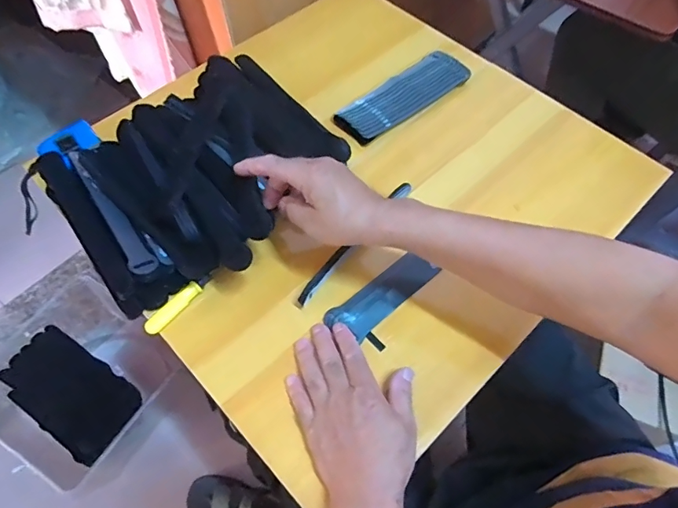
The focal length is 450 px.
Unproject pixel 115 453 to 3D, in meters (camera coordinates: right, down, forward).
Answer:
(-0.447, 0.400, 0.904)

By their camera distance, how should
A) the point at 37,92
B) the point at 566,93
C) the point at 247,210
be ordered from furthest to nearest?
the point at 37,92 > the point at 566,93 > the point at 247,210

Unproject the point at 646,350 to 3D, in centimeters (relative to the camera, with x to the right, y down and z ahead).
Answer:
(23.0, 7.2, 32.7)

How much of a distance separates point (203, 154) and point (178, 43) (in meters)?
0.46

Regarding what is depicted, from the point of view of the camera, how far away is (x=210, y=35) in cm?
85.2

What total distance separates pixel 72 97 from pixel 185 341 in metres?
1.26

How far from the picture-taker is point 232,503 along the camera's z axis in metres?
0.77

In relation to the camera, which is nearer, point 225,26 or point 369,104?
point 369,104

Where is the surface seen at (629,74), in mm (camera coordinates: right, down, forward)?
(529, -326, 820)

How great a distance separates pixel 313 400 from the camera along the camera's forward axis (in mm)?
421

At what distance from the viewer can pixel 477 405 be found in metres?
0.54

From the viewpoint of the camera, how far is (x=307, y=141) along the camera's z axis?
53.2 cm

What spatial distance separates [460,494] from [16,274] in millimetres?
1114

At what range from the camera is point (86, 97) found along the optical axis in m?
1.42

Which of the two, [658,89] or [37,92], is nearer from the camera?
[658,89]

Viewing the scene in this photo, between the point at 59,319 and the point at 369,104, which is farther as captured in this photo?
the point at 59,319

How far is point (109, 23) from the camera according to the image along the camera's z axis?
802mm

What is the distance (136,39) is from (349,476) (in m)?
0.79

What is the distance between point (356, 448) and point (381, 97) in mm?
461

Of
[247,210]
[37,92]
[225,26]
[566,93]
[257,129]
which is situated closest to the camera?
[247,210]

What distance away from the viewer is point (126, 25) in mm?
798

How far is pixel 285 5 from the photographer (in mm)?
863

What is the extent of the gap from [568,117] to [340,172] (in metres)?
0.40
